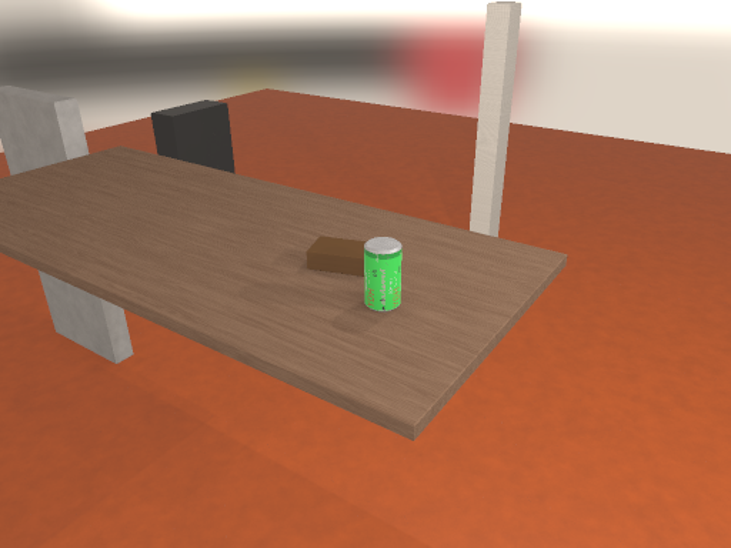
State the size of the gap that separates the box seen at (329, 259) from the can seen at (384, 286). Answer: approximately 0.078 meters
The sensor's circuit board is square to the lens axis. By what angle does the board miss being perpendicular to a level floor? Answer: approximately 28°
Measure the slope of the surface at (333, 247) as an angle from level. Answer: approximately 1°
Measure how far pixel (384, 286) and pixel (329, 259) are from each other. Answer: approximately 0.194 meters
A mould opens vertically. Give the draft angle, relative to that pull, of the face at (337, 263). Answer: approximately 1°
